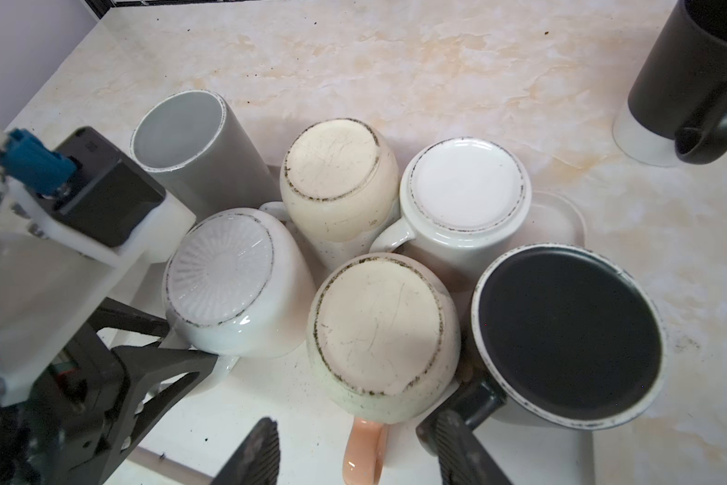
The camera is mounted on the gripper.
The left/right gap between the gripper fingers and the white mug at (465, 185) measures 7 centimetres to the right.
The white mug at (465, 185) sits 20 centimetres from the camera.
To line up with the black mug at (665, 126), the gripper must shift right.
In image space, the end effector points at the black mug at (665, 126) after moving up.
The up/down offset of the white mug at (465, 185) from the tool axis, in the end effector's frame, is 3 centimetres up.
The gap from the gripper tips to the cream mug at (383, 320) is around 7 centimetres.
